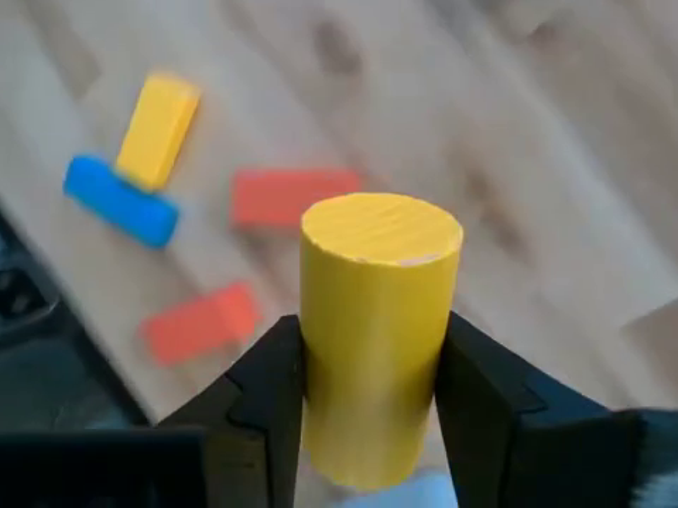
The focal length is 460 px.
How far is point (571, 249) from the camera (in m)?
0.229
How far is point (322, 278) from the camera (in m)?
0.085
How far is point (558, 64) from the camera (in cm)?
21.4
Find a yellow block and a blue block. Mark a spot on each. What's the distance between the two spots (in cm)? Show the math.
Yellow block: at (167, 99), depth ≈ 25.7 cm
Blue block: at (139, 212), depth ≈ 27.6 cm
Difference across the image ≈ 6.6 cm
Depth difference = 27.6 - 25.7 = 1.9 cm
Distance = √(difference across the image² + depth difference²) = √(6.6² + 1.9²) = 6.9 cm
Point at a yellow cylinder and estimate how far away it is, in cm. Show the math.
Position in the image: (382, 240)
Edges: (305, 340), (440, 342)
Size in pixels = √((440 - 305)² + (342 - 340)²) = 135 px
Actual size ≈ 2.7 cm
Distance from the camera = focal length × actual size / size in pixels = 460 × 2.7 / 135 = 9.2 cm
